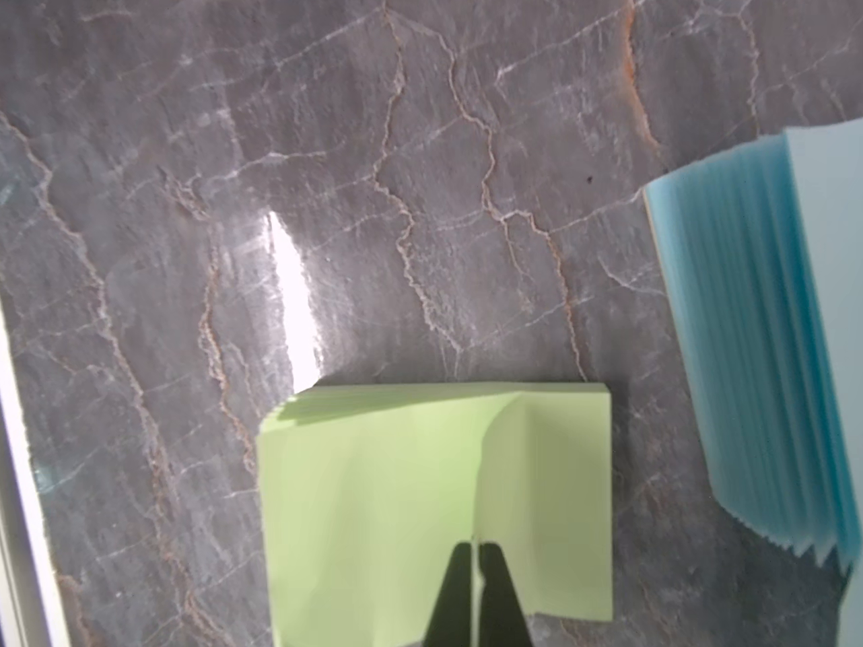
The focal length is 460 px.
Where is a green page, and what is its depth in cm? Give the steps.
Position in the image: (395, 470)
Edge pixels: (265, 548), (610, 537)
Size in the image = √((610 - 265)² + (548 - 537)²) = 345 px
True size ≈ 8.7 cm
Depth = focal length · true size / size in the image = 460 · 8.7 / 345 = 11.6 cm
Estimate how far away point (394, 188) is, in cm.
11.8
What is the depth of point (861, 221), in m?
0.107
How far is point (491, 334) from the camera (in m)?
0.120
